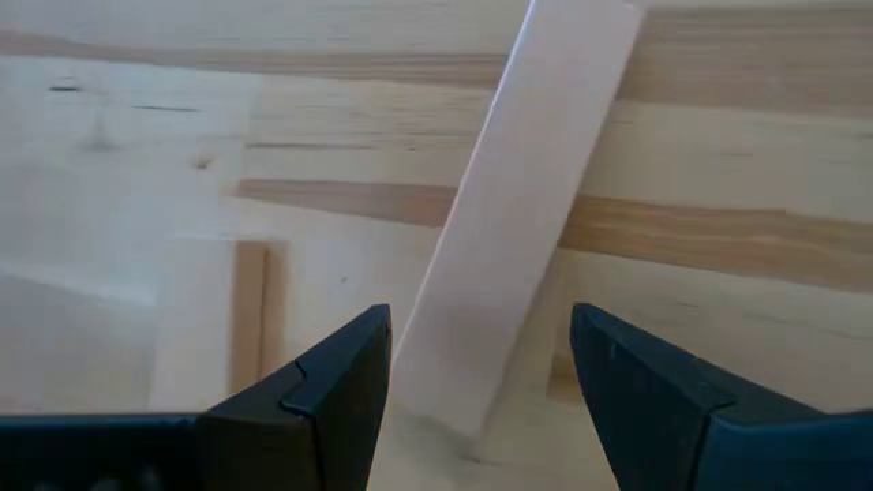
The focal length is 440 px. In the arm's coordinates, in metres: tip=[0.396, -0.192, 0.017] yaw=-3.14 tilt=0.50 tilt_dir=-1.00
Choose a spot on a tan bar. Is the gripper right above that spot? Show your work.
Tan bar: at (519, 205)
Where the gripper would land: (494, 317)
Offset right in the image ≈ 0.007 m
Offset up in the image ≈ 0.030 m
Image right, in the arm's axes = (cos(yaw), sin(yaw)) = (cos(-3.14), sin(-3.14)) = (-1.000, -0.002)
Image up, in the arm's axes = (-sin(yaw), cos(yaw)) = (0.002, -1.000)
Move = offset right × image right + offset up × image up = 0.007 × (-1.000, -0.002) + 0.030 × (0.002, -1.000) = (-0.007, -0.030) m
New position = tip + move = (0.396, -0.192) + (-0.007, -0.030) = (0.389, -0.222) m
Distance to move = √((-0.007)² + (-0.030)²) = 0.031 m
Lined up (within 0.02 m)? 0.031 ≥ 0.02, so no
